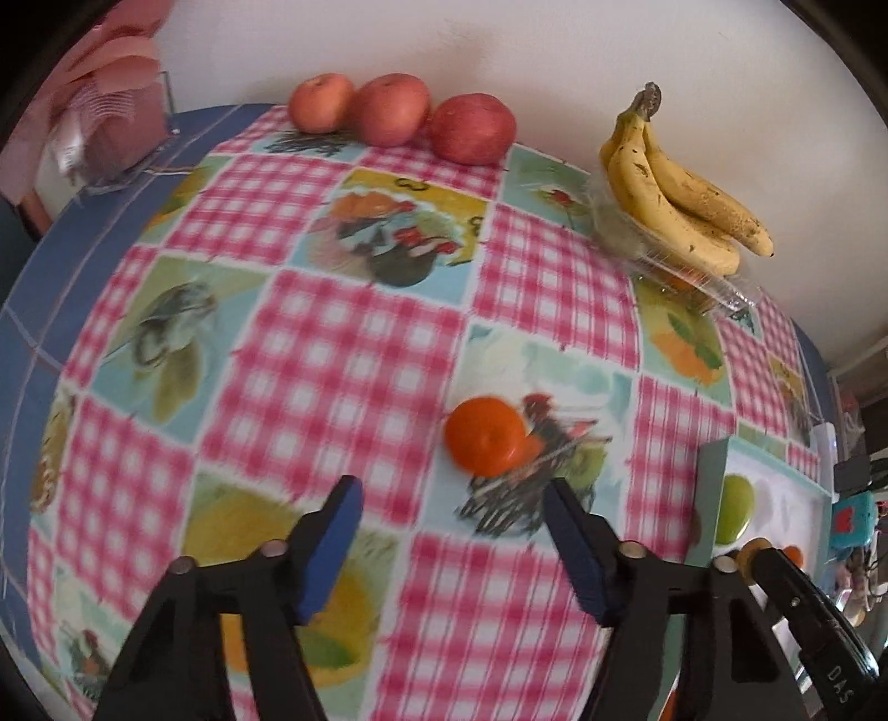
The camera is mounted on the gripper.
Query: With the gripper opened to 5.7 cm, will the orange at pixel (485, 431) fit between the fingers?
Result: yes
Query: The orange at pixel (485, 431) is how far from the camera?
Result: It's about 14.8 cm away.
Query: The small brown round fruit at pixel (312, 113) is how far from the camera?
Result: I'd estimate 21.9 cm.
